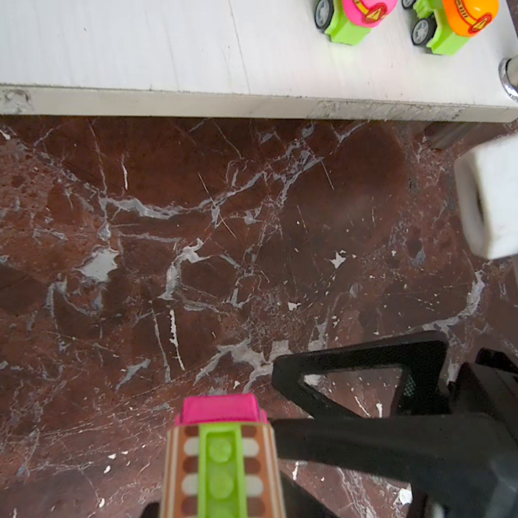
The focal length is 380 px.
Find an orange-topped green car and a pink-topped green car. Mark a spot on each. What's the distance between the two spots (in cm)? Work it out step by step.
Orange-topped green car: at (455, 5), depth ~ 20.6 cm
Pink-topped green car: at (354, 3), depth ~ 18.2 cm
Difference in the image plane ~ 6.5 cm
Depth difference = 20.6 - 18.2 = 2.4 cm
Total distance = sqrt(difference in the image plane**2 + depth difference**2) = sqrt(6.5**2 + 2.4**2) = 6.9 cm
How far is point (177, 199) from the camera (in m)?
0.229
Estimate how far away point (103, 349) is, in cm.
20.0
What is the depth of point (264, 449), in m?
0.083
